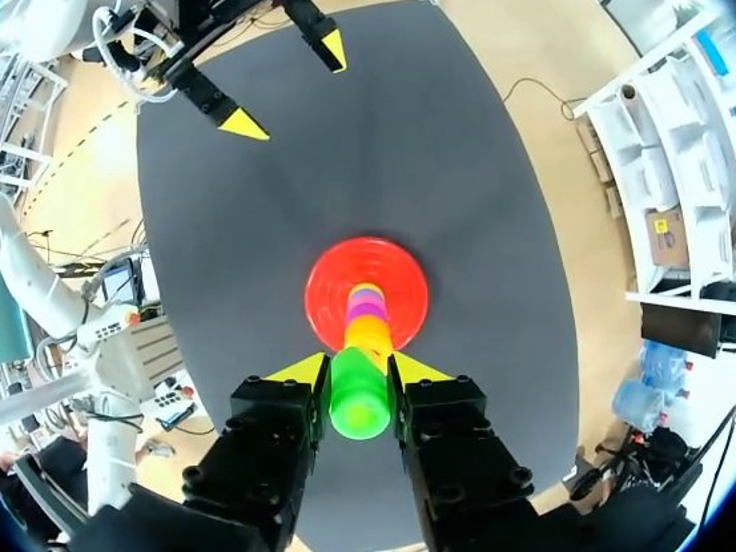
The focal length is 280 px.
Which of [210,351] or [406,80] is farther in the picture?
[210,351]

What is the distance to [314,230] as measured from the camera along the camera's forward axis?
0.390 metres

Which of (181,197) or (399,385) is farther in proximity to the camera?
(181,197)

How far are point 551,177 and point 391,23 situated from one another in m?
1.095

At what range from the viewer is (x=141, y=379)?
420mm

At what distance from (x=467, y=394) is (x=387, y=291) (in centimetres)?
28.3

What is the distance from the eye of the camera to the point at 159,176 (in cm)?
38.0

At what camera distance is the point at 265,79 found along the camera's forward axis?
370mm

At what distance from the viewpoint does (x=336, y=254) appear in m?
0.371

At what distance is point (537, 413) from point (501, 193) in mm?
402

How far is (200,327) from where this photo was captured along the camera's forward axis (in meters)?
0.398

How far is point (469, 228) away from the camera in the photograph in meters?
0.391

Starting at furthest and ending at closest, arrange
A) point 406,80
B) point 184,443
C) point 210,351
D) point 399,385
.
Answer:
1. point 184,443
2. point 210,351
3. point 406,80
4. point 399,385

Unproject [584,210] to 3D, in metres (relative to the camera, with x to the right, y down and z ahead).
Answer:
(1.086, -0.303, 1.072)

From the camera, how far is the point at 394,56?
0.368 m

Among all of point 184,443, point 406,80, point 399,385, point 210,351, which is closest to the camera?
point 399,385

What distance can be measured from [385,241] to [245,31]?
164.9cm

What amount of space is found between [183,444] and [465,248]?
1810 millimetres

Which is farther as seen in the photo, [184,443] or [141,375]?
[184,443]

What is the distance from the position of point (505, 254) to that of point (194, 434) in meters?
1.626

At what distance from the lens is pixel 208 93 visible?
0.459 ft

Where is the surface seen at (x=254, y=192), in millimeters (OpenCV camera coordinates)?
(-170, -124, 385)

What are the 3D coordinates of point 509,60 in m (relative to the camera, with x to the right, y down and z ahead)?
(0.762, -1.135, 1.029)
